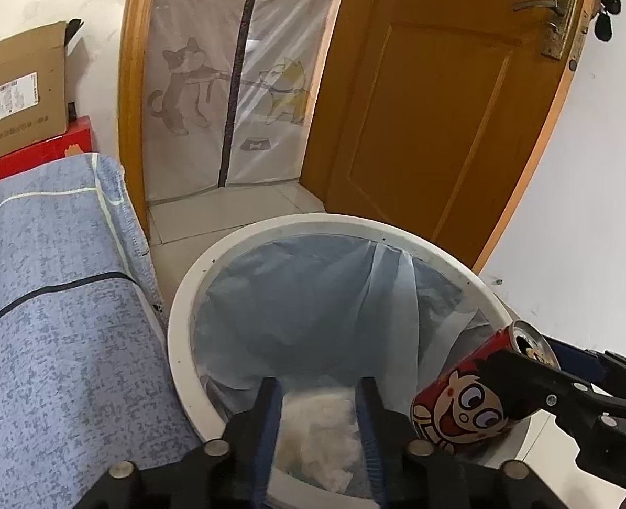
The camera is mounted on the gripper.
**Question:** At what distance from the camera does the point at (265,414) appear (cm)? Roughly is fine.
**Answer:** about 9 cm

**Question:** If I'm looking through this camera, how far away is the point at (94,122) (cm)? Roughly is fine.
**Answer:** about 67 cm

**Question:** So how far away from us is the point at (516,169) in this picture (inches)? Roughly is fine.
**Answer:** about 21 in

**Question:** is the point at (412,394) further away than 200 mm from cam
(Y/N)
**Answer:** Y

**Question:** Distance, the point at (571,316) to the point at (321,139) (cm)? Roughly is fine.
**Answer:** about 120 cm

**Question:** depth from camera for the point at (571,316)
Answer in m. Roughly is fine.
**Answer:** about 0.80 m

